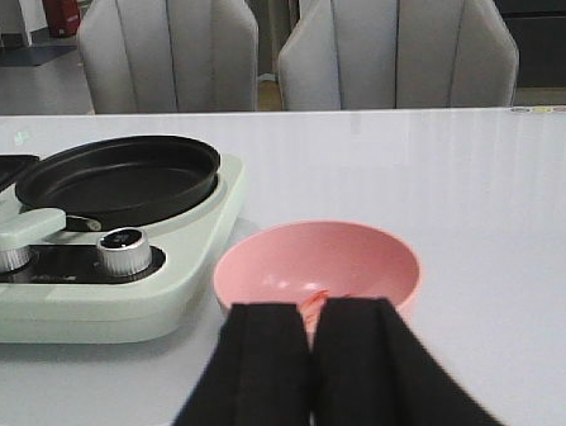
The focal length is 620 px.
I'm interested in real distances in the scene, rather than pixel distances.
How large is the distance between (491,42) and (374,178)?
25.73 inches

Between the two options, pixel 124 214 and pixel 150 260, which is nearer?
pixel 150 260

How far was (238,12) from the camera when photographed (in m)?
1.688

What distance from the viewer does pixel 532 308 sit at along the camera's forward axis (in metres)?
0.448

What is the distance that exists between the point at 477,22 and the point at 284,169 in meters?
0.699

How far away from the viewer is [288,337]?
10.0 cm

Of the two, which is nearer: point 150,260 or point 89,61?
point 150,260

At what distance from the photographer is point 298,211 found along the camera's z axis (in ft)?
2.019

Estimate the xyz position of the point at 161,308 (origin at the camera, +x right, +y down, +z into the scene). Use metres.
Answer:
(-0.075, 0.059, 0.392)

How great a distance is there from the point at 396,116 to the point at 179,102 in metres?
1.101

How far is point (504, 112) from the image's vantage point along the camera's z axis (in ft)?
2.808

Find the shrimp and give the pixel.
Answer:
(315,297)

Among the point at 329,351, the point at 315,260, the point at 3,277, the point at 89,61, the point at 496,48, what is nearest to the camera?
the point at 329,351

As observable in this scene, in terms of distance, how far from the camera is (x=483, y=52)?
1.196 meters

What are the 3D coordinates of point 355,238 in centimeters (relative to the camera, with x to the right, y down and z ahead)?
(5.2, 1.9, 44.8)

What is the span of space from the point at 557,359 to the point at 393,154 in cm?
38.1

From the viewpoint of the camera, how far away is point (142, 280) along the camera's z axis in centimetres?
39.9

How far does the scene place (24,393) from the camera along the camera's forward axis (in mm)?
403
